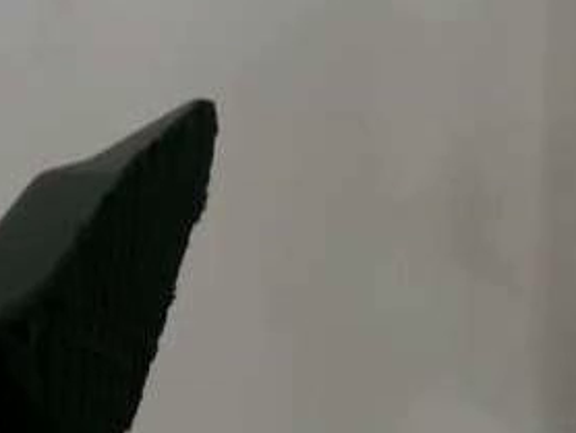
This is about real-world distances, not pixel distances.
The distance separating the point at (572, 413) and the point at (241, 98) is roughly 8.6 inches.
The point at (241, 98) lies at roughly 12.7 inches from the camera.
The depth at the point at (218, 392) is 14.5 inches.
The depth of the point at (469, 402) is 14.2 inches.
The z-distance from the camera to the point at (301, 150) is 12.9 inches.
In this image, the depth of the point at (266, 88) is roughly 12.6 inches.
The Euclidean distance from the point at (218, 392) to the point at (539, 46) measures 8.3 inches.
